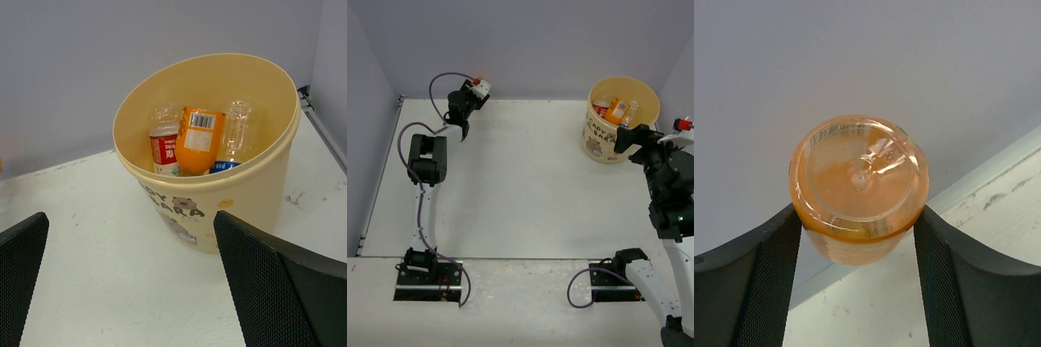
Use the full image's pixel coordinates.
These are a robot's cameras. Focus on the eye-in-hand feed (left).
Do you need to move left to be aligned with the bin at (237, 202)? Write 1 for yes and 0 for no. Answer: 0
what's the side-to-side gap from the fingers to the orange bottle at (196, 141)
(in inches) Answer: 3.5 in to the right.
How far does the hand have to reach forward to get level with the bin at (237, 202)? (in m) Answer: 0.114 m.
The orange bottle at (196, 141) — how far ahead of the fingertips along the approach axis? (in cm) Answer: 21.0 cm.
